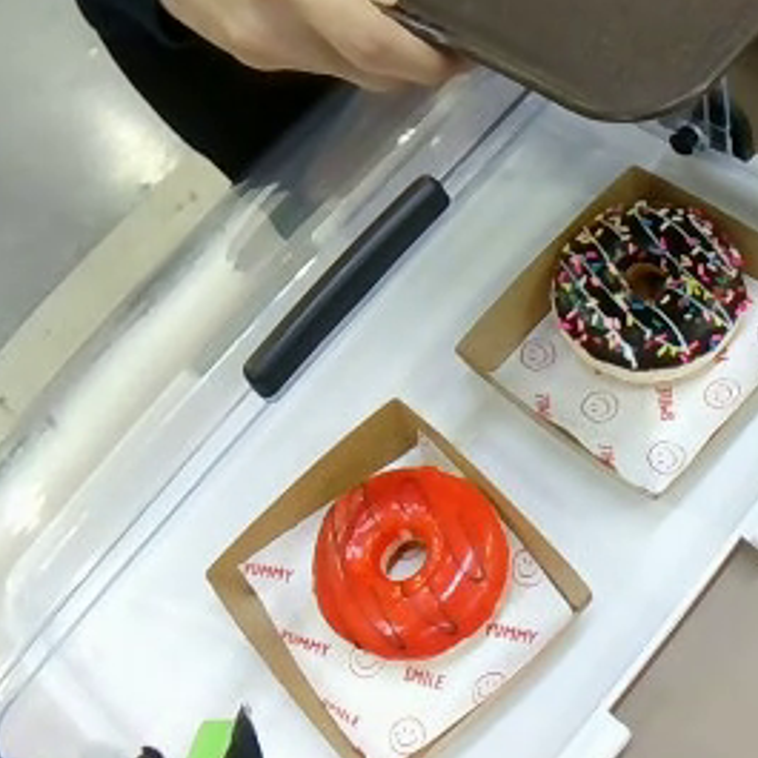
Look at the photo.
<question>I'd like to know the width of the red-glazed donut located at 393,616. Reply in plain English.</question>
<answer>Looks like 8.9cm.</answer>
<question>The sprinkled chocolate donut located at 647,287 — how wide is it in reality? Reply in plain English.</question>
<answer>Maybe 9.2cm.</answer>
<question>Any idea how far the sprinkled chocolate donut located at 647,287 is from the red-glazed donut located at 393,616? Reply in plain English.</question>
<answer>The distance is about 19.7cm.</answer>
